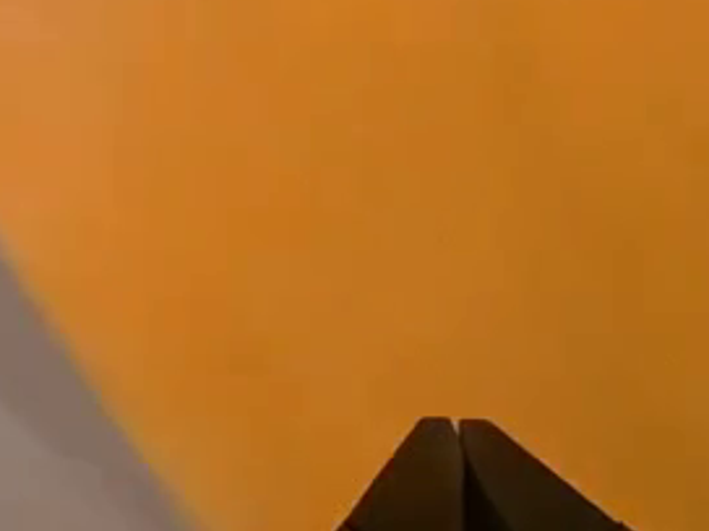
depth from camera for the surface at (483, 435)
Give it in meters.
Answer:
Approximately 0.098 m.
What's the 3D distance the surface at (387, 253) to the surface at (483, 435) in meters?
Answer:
Approximately 0.059 m.
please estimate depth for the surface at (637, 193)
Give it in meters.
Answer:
Approximately 0.136 m.
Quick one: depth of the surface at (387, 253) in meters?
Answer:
Approximately 0.152 m.
